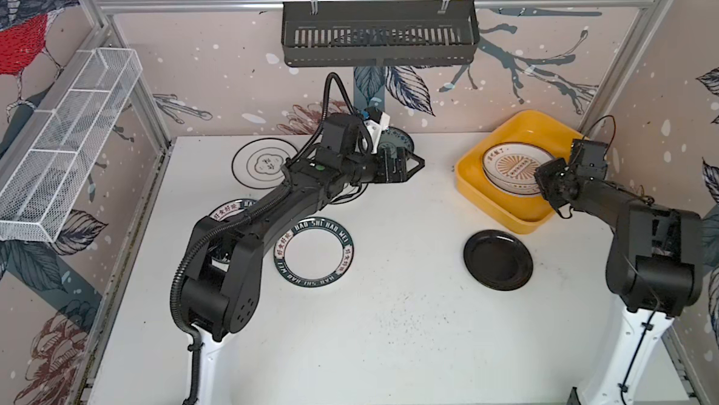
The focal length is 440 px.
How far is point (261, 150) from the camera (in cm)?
119.8
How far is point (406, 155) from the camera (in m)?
0.815
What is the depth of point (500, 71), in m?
1.119
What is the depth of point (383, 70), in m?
1.121
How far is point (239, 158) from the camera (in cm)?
117.4
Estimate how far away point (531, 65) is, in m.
1.107
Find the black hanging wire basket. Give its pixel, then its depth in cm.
(347, 34), 107.8 cm
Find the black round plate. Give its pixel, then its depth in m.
(494, 257), 0.968 m
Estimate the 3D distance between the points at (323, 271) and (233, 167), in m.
0.385
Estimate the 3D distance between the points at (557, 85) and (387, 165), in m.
0.622
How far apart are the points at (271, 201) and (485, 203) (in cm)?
56.8
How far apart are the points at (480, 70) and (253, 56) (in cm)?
56.9
